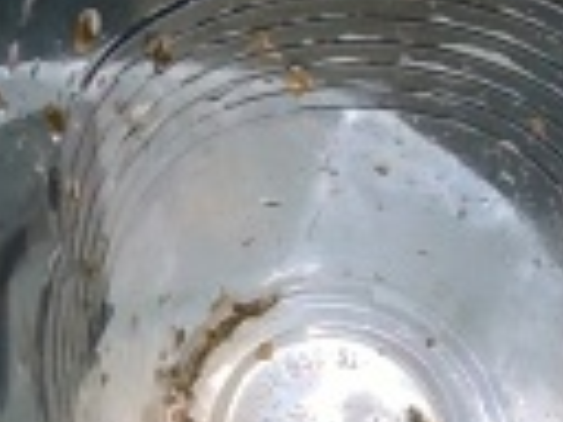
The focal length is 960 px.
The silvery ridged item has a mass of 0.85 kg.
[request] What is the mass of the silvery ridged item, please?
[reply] 0.85 kg
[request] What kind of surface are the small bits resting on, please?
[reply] A shiny, silvery, ridged surface
[request] Say which is more distant from the camera: the spot at pixel (494, 415) or the spot at pixel (116, 72).
[reply] spot at pixel (494, 415)
[request] Looking at this photo, what's the depth of the point located at (420, 217) in millimeters? A rough figure will do. Leave out the unit.
[reply] 158
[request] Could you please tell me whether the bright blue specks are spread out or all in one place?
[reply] The specks are brown, not bright blue, and they're spread out.
[request] Give me the depth of the spot at pixel (349, 94). (in millimeters) A rough figure will do. Leave out the unit.
[reply] 150
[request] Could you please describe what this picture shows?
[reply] It is a blurry close-up of a shiny, silvery surface with curved ridges and a round, bright area at the bottom, scattered with small brown specks and bits of debris.
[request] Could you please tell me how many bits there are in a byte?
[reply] Eight bits
[request] Please determine whether the spot at pixel (446, 94) is closer to the camera than the spot at pixel (142, 76).
[reply] no
